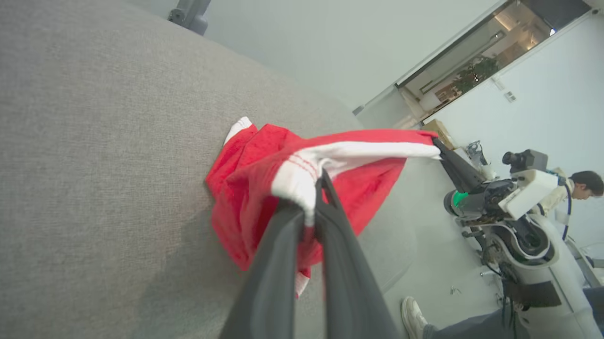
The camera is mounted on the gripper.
### Could you estimate how far the shoe at (415,317) is from the camera, in cm? Just the number.
85.8

### Please compare point (476,125) and point (127,49) and say which is nearer to the camera.
point (127,49)

### Is point (234,287) or point (445,300) the nearer one?
point (234,287)

